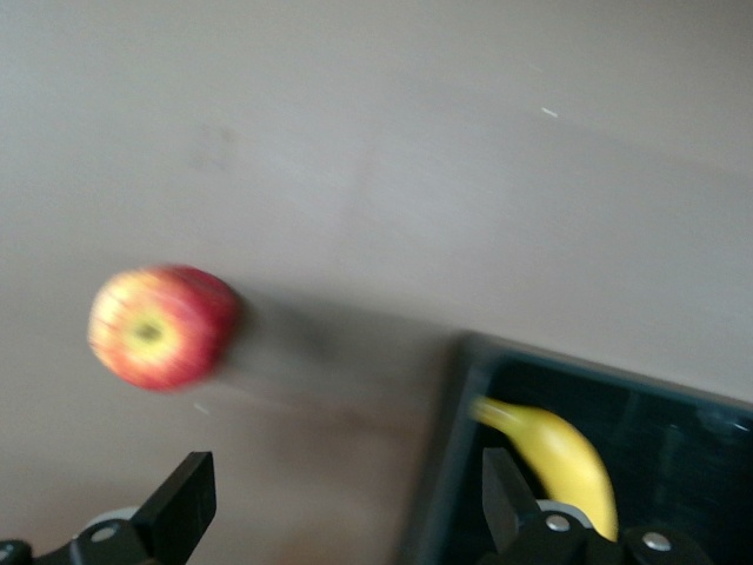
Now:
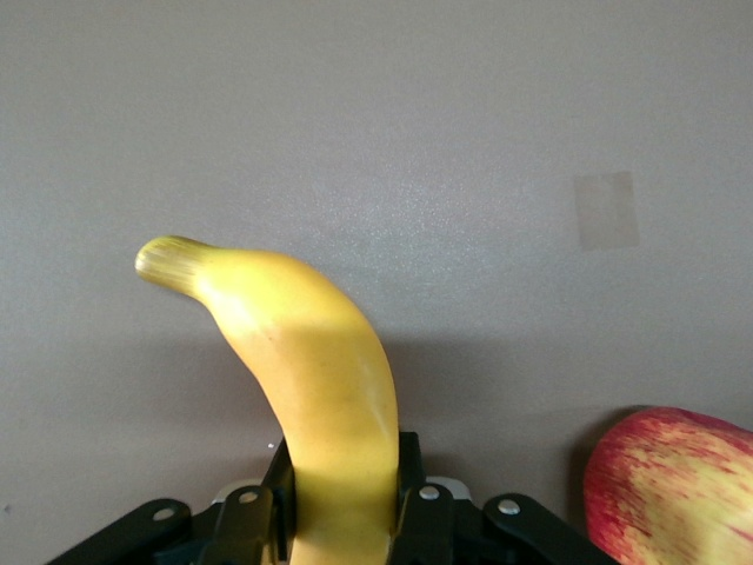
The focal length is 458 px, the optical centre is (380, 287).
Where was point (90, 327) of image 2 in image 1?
out of view
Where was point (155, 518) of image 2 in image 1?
on the gripper
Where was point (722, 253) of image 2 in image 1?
[275, 194]
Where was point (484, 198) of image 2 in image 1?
[139, 119]
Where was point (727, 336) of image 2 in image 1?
[265, 243]
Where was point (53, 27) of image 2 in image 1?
out of view
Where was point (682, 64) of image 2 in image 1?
[284, 71]
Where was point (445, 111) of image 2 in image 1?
[129, 59]
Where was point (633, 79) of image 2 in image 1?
[251, 72]
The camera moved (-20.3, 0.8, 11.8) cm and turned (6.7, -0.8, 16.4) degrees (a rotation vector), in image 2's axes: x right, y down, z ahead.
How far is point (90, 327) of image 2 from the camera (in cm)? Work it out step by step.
Match in image 1: out of view, so can't triangulate
Depth ≈ 16.8 cm
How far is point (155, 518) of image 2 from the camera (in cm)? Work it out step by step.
Match in image 1: it moves with the camera, so can't triangulate
Depth ≈ 10.6 cm
